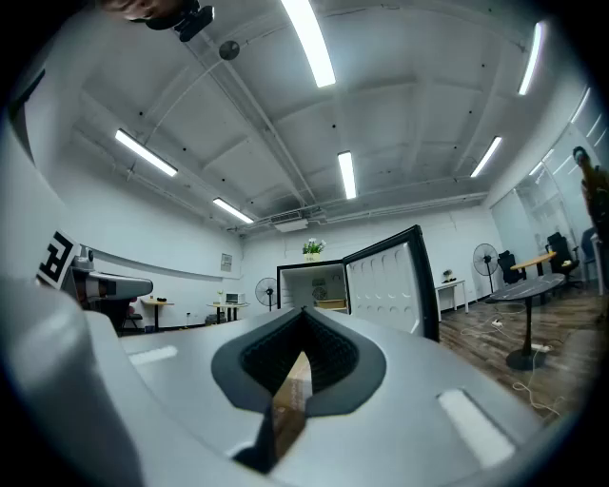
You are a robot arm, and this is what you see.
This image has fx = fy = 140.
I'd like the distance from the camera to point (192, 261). 3.29 m
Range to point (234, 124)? 1.84 m
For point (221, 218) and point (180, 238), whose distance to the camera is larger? point (221, 218)
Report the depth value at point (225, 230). 4.47 m
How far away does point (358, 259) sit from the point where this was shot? 0.62 m
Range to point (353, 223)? 3.93 m
